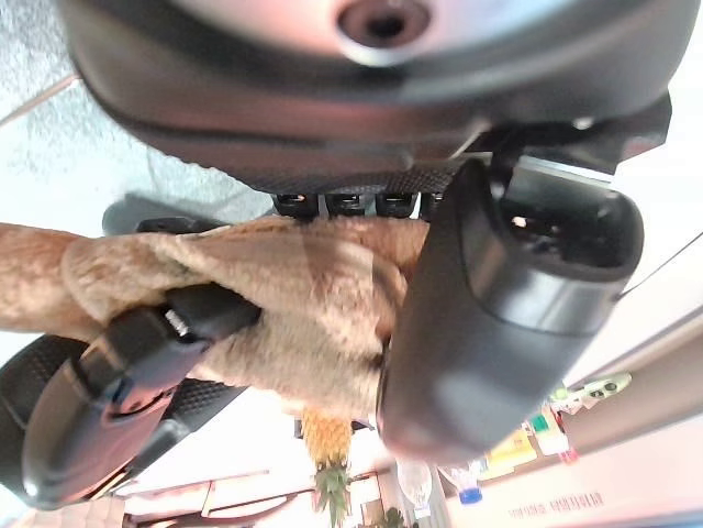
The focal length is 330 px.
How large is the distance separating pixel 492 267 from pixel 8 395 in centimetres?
16.5

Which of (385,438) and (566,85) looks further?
(385,438)

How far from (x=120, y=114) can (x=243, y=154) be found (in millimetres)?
19

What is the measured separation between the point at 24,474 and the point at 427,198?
0.526 feet

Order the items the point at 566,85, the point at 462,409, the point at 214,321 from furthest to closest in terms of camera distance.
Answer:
the point at 214,321
the point at 462,409
the point at 566,85

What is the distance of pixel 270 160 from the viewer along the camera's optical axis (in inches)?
2.54

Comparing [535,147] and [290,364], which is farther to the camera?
[290,364]

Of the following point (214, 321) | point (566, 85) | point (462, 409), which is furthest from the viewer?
point (214, 321)

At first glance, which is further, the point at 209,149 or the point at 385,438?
the point at 385,438

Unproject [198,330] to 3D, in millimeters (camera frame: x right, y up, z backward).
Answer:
(-52, -16, -102)

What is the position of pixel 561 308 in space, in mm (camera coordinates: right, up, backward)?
(29, -5, -50)

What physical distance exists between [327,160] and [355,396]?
68 millimetres

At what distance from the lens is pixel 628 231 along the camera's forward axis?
56 mm

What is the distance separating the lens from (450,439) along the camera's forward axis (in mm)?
75

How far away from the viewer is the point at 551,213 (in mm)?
56

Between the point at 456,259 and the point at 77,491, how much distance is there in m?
0.153

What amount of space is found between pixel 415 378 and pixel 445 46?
59 mm

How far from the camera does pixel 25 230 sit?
0.369 ft

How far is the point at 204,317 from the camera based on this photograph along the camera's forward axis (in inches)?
3.97

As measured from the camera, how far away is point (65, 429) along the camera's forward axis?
99 mm

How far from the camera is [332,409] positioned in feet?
0.343

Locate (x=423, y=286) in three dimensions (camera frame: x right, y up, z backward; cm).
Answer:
(1.1, -0.2, -6.6)

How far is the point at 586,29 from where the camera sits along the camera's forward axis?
4.0cm
